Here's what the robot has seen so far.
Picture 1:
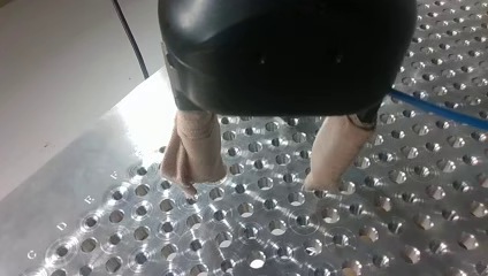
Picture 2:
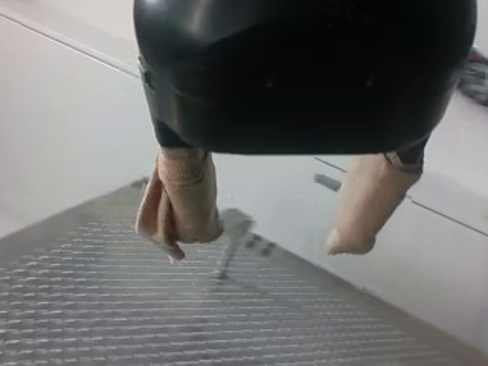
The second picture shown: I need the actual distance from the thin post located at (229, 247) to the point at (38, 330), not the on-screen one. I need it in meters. 0.259
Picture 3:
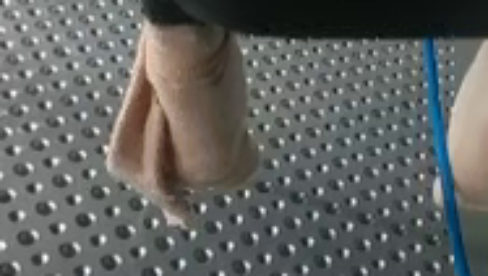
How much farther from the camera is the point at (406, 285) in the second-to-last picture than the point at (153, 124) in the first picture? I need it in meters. 0.950
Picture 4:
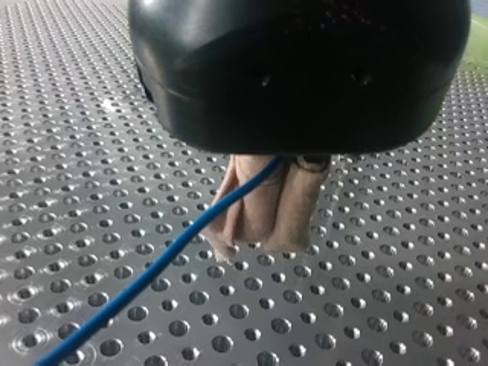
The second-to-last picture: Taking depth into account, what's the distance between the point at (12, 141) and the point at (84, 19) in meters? 0.126
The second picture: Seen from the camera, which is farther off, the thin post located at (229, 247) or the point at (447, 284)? point at (447, 284)
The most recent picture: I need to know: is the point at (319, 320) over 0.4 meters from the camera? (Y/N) N
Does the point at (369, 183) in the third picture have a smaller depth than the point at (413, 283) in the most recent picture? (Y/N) N
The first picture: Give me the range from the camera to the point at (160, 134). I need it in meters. 0.235
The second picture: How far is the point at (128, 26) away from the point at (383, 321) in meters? 1.271
